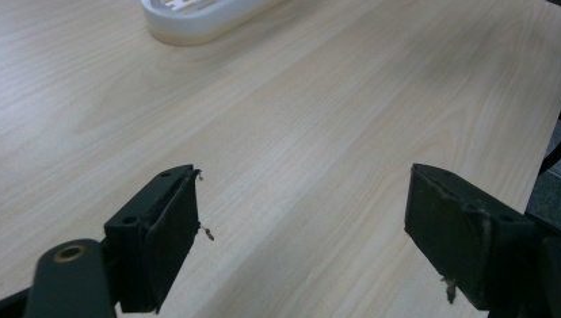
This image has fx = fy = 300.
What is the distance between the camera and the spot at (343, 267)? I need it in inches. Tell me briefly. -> From the viewpoint of this photo, the spot at (343, 267) is 6.0in away.
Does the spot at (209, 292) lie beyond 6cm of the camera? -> yes
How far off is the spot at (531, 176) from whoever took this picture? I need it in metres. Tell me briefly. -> The estimated depth of the spot at (531, 176) from the camera is 0.202m.
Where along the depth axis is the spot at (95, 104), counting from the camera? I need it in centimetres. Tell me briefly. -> The distance between the lens and the spot at (95, 104) is 19.5cm.
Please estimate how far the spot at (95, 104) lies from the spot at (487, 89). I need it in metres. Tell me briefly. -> The Euclidean distance from the spot at (95, 104) to the spot at (487, 89) measures 0.307m.
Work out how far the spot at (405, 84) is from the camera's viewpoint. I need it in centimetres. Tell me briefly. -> Measured from the camera, the spot at (405, 84) is 24.2cm away.
